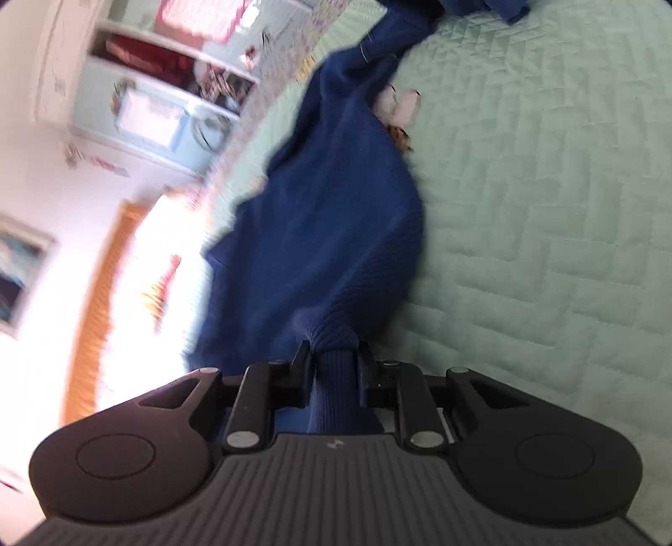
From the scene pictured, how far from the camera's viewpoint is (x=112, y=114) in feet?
6.022

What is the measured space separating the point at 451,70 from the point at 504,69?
5.3 centimetres

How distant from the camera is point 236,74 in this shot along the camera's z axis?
1.930 meters

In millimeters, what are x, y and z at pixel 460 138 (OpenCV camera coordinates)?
(73, -81, 165)

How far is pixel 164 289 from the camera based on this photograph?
1284 mm

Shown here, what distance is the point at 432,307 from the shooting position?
0.151m

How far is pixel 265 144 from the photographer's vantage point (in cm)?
62.5

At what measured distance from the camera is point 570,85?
10.4 cm

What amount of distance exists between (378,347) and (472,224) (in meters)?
0.082

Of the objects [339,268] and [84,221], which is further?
[84,221]

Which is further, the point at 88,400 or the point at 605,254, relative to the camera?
the point at 88,400

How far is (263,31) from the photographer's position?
1.642 meters

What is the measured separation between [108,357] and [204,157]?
1.951 metres

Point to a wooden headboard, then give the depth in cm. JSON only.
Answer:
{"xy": [101, 303], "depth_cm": 134.7}

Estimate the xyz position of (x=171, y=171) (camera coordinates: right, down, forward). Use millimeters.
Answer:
(-1461, -898, 2375)

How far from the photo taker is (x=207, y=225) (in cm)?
95.6

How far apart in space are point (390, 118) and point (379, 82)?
5.8cm

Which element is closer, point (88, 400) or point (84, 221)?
point (88, 400)
